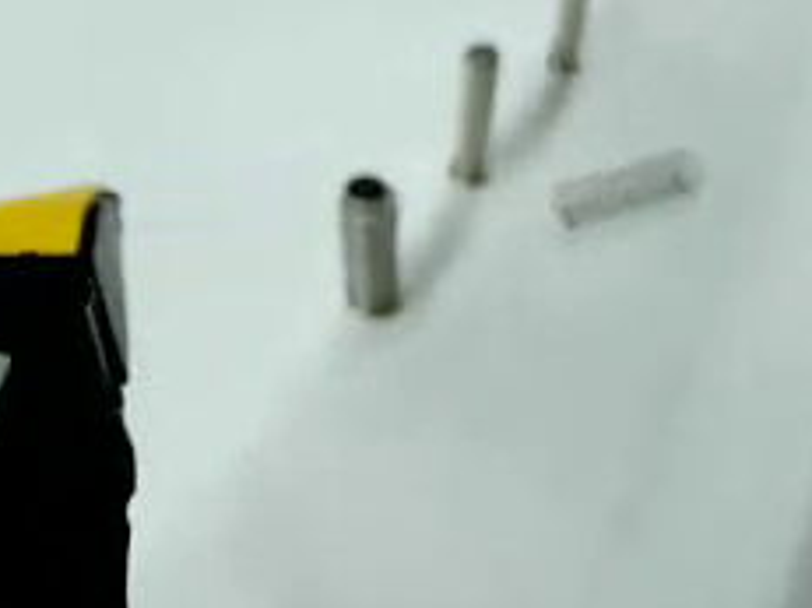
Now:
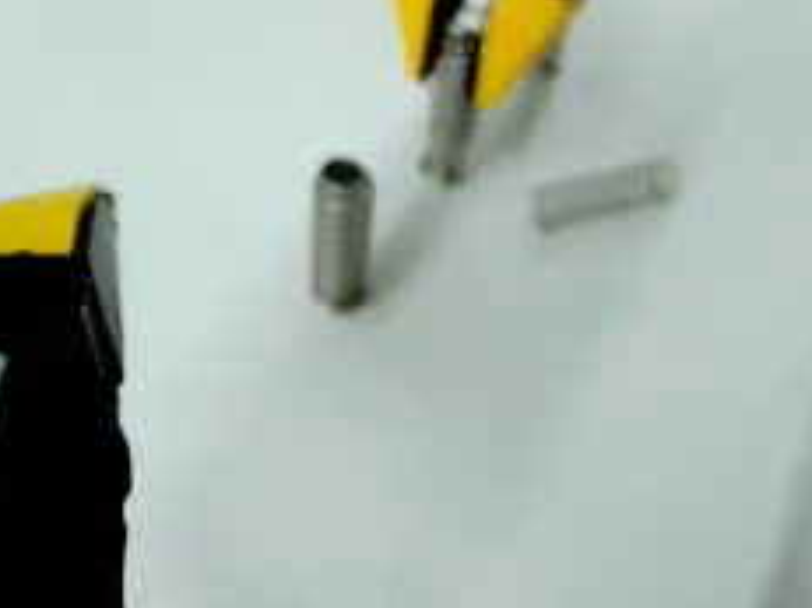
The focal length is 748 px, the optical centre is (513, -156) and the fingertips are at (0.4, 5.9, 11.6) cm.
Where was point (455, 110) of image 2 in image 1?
[478, 118]
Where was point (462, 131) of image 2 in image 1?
[486, 135]
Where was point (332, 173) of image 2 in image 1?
[357, 190]
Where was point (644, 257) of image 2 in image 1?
[669, 251]
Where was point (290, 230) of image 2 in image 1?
[318, 246]
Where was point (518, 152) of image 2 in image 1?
[542, 153]
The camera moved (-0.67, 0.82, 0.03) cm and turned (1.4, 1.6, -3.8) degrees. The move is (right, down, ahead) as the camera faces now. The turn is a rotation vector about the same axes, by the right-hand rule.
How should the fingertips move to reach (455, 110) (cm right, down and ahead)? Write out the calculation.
In image 1: (478, 118)
Lens distortion: small
Without the rotation = (478, 118) rotated by (-1.4, -1.6, 3.8) degrees = (438, 136)
Disparity in y = 136 - 110 = 26 px
Pixels from centre = 136 - (-156) = 292 px
Depth = (focal length * move down - pixels from centre * move ahead) / disparity = (748 * 0.82 - 292 * 0.03) / 26 = (613.36 - 8.76) / 26 = 604.6 / 26 = 23.3 cm
Right of the camera ≈ -1.9 cm
Down from the camera ≈ 8.7 cm
Offset = (right, down, depth) - fingertips = (-1.9, 8.7, 23.3) - (0.4, 5.9, 11.6) = (-2.3, 2.8, 11.7) cm
Between the fingers? no
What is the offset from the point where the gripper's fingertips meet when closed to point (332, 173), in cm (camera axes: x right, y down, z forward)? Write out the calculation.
In image 1: (357, 190)
Lens distortion: too large to triangulate
Depth by eye ≈ 17.1 cm
Right of the camera ≈ -4.6 cm
Down from the camera ≈ 8.3 cm
Offset = (right, down, depth) - fingertips = (-4.6, 8.3, 17.1) - (0.4, 5.9, 11.6) = (-5.0, 2.4, 5.5) cm
Between the fingers? no
